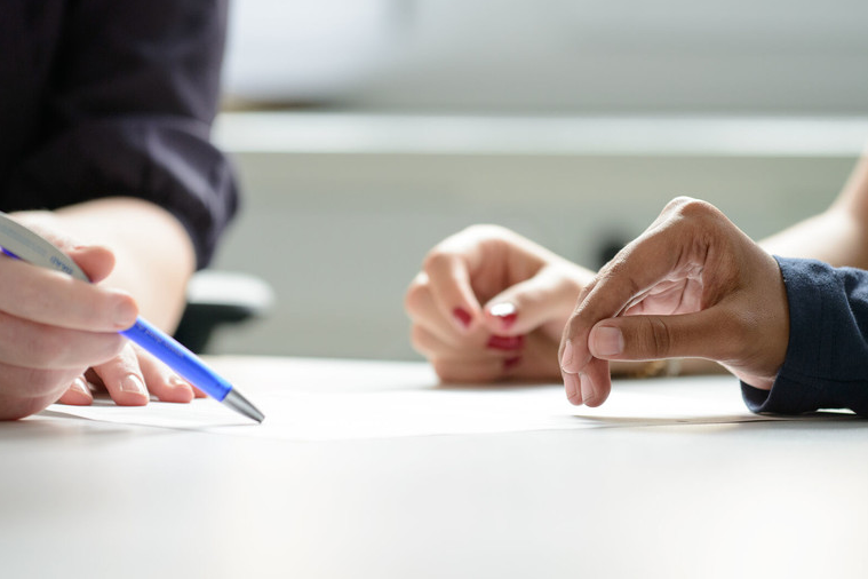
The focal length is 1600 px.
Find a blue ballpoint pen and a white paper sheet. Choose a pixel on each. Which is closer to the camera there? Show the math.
Blue ballpoint pen: at (141, 327), depth ~ 58.9 cm
White paper sheet: at (415, 414), depth ~ 66.4 cm
Depths: 58.9 < 66.4
Closer to the camera: blue ballpoint pen
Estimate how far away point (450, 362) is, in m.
0.850
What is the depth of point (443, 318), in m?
0.849
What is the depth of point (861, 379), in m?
0.654
